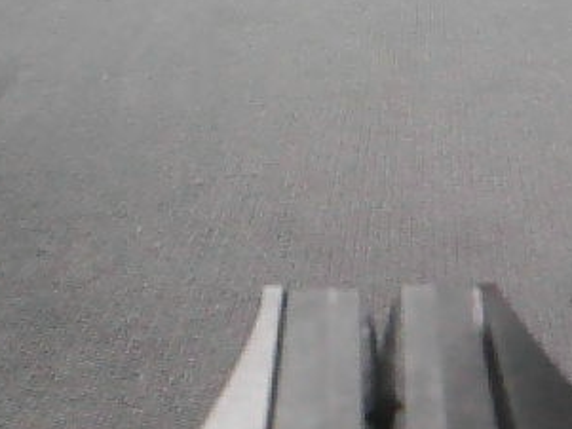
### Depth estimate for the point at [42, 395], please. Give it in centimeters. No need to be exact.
Its depth is about 35 cm.

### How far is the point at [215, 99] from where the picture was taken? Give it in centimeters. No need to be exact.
Roughly 57 cm.

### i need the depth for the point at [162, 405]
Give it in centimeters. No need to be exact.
Roughly 34 cm.

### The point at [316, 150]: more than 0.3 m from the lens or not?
yes

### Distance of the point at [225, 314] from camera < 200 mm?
no

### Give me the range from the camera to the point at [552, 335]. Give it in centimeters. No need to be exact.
About 36 cm.

